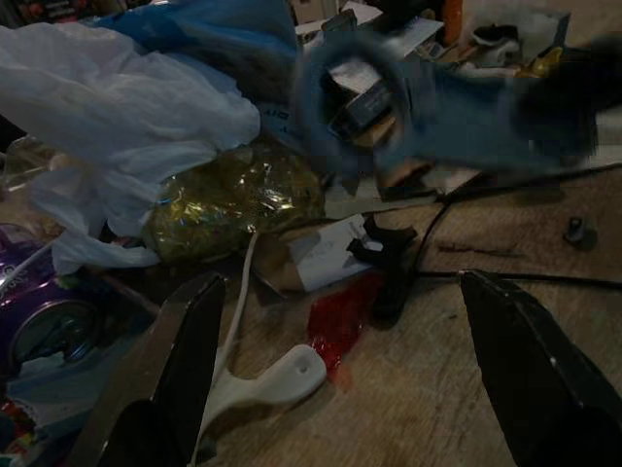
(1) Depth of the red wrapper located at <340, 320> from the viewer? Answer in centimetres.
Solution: Approximately 22.4 centimeters.
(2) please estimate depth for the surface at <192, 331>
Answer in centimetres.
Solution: Approximately 8.1 centimeters.
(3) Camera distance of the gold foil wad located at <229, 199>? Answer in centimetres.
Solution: Approximately 25.5 centimeters.
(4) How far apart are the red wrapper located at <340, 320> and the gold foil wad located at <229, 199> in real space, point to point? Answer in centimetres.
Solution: Approximately 10.4 centimeters.
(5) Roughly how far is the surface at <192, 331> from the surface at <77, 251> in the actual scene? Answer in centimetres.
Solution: Approximately 19.9 centimeters.
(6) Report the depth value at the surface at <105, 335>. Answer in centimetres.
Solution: Approximately 25.7 centimeters.
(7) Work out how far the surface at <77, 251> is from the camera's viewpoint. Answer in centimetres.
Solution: Approximately 24.0 centimeters.
